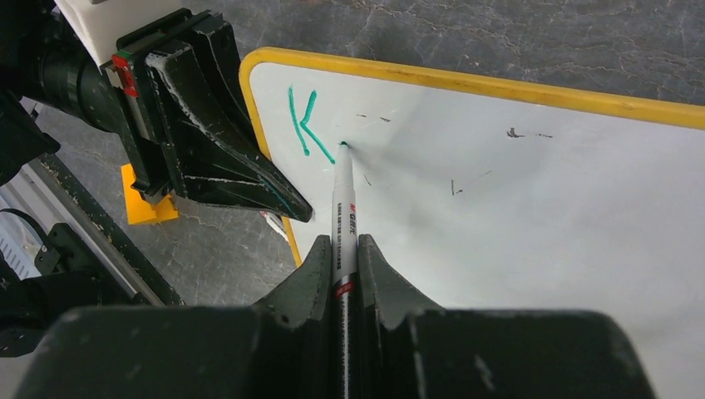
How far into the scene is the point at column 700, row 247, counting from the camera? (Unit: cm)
About 13.8 centimeters from the camera.
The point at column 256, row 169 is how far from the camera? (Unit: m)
I'd say 0.209 meters.
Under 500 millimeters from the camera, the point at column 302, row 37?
Yes
